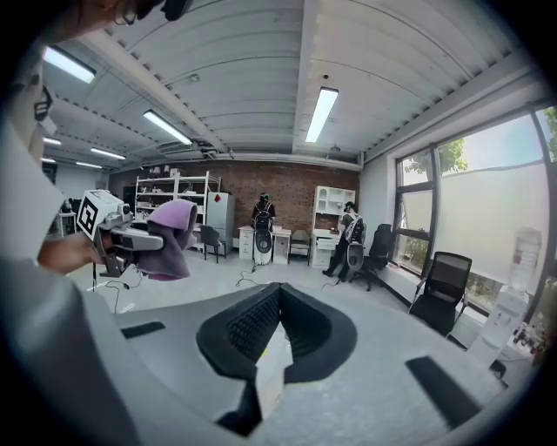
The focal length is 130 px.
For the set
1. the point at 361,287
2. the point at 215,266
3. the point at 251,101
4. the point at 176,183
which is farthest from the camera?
the point at 176,183

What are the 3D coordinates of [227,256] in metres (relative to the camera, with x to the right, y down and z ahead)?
(-1.297, 0.930, 3.072)

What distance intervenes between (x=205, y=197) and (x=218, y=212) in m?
0.501

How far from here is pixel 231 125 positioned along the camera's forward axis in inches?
92.53

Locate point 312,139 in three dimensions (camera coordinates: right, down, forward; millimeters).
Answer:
(589, -1443, 2122)

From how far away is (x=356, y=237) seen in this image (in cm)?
211.5

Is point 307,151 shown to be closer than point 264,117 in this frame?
No

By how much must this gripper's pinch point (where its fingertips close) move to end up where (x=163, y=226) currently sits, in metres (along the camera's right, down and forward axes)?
(-0.186, -0.042, 0.068)

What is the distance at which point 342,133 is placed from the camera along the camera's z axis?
2.261 metres

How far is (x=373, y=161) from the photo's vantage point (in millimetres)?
2661

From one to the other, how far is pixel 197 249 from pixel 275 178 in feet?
9.164

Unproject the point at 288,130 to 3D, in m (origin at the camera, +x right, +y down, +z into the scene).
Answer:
(0.191, -1.894, 2.461)

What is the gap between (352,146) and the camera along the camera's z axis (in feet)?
8.816

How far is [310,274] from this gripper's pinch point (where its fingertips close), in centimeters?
273.7

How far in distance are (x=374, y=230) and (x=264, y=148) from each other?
139.65 inches

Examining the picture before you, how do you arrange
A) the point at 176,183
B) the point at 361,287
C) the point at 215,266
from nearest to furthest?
the point at 361,287 < the point at 215,266 < the point at 176,183

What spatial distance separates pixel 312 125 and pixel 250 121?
4.269 feet

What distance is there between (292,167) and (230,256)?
112.98 inches

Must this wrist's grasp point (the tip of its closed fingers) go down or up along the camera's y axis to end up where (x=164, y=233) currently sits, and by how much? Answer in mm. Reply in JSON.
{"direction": "up", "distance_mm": 30}

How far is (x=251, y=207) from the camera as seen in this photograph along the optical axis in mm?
3554

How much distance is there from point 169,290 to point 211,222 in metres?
1.832

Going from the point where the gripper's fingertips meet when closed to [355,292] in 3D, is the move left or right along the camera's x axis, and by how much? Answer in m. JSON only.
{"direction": "right", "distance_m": 1.322}

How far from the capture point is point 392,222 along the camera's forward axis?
2260mm

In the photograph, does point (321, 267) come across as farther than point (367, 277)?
Yes

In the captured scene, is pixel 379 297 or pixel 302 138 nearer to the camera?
pixel 379 297

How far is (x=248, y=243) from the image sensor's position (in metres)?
3.053

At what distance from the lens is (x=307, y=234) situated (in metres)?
3.499
